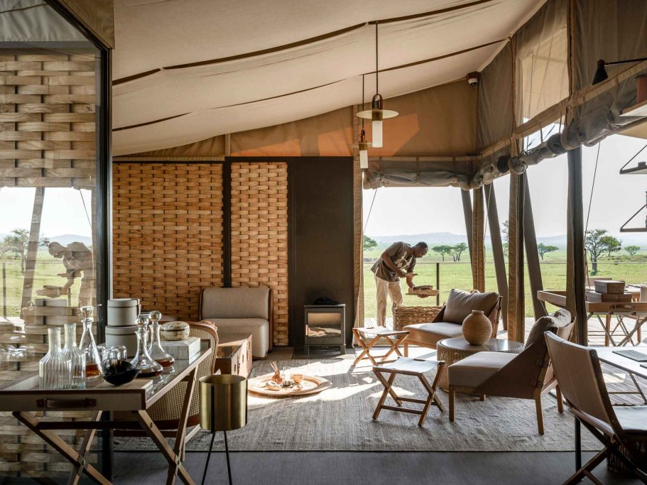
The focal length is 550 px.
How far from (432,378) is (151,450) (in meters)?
3.12

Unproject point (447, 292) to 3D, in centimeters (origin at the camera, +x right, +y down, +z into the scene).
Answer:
(346, 138, 1531)

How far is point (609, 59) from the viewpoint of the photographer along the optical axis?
4.56 m

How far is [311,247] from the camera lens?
7.81 meters

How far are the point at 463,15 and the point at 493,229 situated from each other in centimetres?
332

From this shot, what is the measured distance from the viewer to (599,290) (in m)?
5.48

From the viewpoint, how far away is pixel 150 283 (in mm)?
7820

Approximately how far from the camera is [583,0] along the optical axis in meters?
5.00

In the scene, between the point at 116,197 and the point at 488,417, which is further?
the point at 116,197

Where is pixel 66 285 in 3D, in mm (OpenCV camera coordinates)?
(-1389, 234, 2981)

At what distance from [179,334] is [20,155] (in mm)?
1167

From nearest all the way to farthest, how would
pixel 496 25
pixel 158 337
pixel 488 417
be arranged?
pixel 158 337 → pixel 488 417 → pixel 496 25

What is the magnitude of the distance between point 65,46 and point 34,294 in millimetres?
1300

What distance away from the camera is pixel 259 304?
7484mm

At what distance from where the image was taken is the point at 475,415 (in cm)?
464

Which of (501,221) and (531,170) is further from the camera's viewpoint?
(501,221)

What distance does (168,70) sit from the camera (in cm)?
424

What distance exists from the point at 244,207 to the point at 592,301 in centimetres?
458

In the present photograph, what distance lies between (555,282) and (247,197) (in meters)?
10.6

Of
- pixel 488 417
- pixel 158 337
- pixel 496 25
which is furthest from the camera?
pixel 496 25

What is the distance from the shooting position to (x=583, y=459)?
3662 mm

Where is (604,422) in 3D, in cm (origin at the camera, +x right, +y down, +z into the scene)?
(148, 94, 288)

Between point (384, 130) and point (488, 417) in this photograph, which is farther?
point (384, 130)
